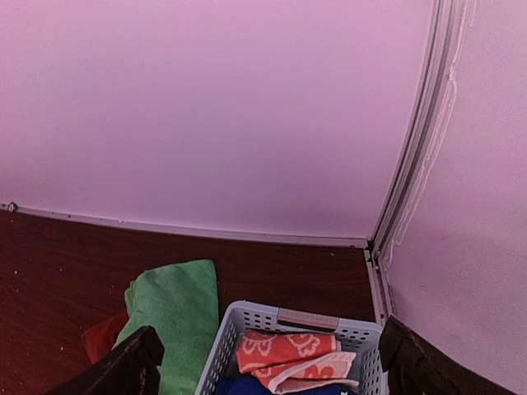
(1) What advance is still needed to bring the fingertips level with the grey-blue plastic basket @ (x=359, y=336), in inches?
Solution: approximately 6.4 in
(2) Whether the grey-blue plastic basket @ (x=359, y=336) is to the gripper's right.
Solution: yep
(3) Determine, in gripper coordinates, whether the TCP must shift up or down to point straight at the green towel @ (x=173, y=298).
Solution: down
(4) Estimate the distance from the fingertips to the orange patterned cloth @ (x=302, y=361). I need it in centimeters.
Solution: approximately 25.6 cm
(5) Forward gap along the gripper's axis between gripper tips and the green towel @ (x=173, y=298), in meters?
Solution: approximately 0.230 m
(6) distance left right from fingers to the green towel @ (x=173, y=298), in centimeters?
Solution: left by 14.5 cm
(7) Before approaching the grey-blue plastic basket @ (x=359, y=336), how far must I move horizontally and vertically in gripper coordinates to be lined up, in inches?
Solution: right by 4.7 in, down by 8.5 in
